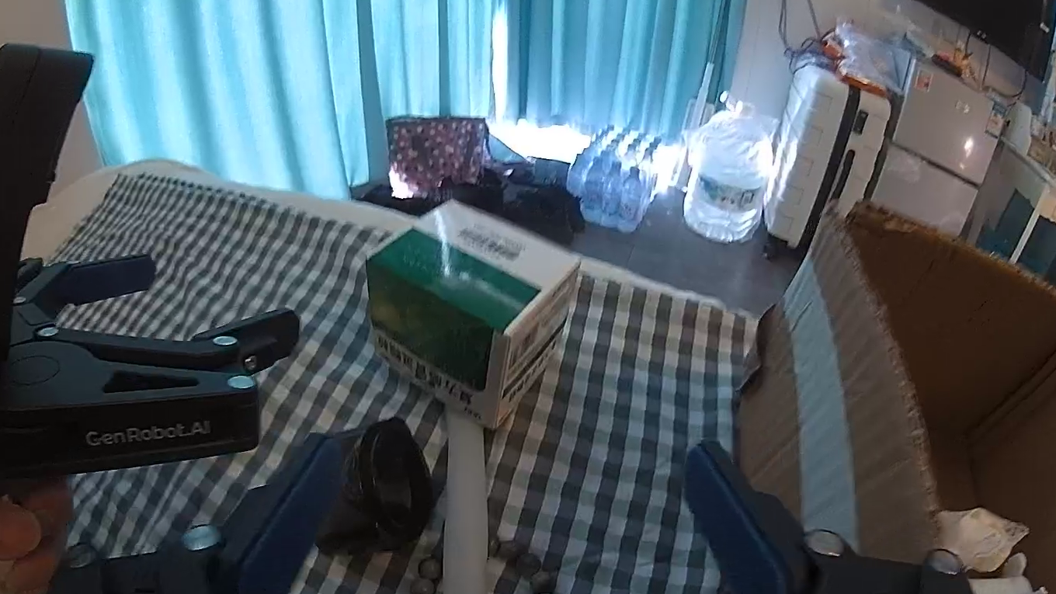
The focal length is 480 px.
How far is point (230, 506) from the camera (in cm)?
23.0
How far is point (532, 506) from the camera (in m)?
0.237
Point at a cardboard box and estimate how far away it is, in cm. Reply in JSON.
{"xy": [469, 297], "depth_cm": 22.5}
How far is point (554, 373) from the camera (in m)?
0.299
